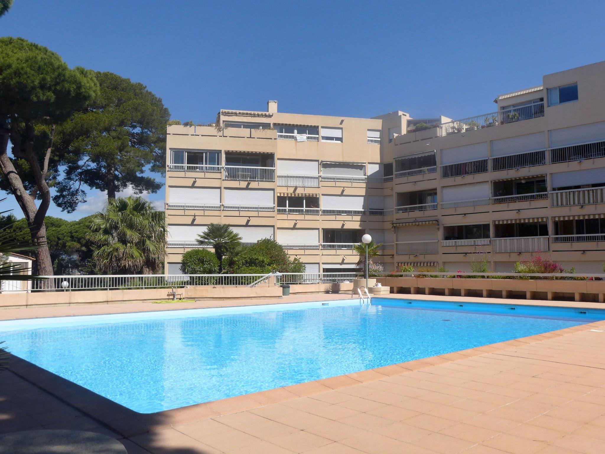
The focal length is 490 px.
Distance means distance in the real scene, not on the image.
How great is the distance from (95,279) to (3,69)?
1032 centimetres

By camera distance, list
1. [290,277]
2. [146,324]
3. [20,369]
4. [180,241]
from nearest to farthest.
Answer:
1. [20,369]
2. [146,324]
3. [290,277]
4. [180,241]

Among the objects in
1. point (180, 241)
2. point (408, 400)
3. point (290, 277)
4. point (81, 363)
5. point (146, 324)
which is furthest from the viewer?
point (180, 241)

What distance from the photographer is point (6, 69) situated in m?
21.0

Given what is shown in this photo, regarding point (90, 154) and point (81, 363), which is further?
point (90, 154)

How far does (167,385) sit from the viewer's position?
24.7 ft

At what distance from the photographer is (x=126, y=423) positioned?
13.3 ft

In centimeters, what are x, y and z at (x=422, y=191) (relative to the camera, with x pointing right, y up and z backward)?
(927, 273, -3781)

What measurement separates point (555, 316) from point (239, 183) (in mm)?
22840

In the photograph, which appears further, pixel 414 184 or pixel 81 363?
pixel 414 184

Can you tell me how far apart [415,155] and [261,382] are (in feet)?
103

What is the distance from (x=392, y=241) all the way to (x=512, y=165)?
10432 millimetres

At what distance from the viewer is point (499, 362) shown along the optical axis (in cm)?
682

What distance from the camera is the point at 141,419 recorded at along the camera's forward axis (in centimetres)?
418

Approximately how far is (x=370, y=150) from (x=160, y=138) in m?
17.1

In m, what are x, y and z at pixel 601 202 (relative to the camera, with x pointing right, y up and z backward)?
(16.89, 1.38, -27.56)

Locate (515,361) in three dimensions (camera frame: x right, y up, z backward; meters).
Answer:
(3.01, -1.89, -6.91)

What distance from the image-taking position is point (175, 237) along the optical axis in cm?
3231

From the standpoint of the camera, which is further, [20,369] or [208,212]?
[208,212]

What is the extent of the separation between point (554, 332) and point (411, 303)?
10152 mm

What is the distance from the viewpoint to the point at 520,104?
34406mm

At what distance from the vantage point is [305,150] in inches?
1435

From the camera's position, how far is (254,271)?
2384cm
